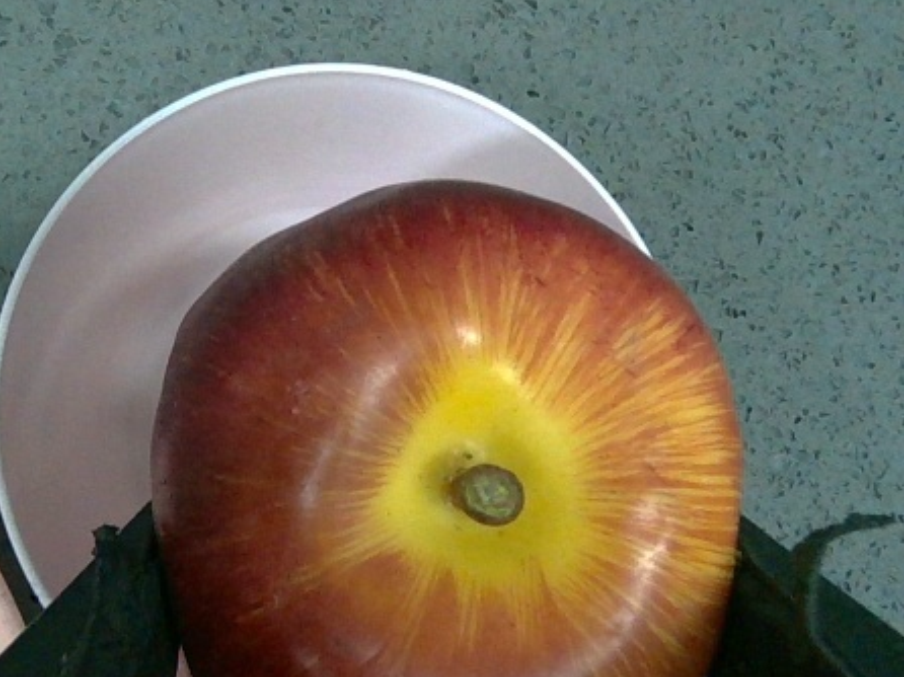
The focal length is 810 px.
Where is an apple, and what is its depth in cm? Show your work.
Location: (446, 448)
Endpoints: (155, 507), (738, 507)
Apparent span = 738 − 155 = 583 px
Actual span ≈ 6.2 cm
Depth = focal length × actual span ÷ apparent span = 810 × 6.2 ÷ 583 = 8.6 cm
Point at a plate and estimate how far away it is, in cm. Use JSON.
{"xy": [262, 151], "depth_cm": 15.1}
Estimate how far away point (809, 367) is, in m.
0.206
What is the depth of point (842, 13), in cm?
23.2
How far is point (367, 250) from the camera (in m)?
0.085
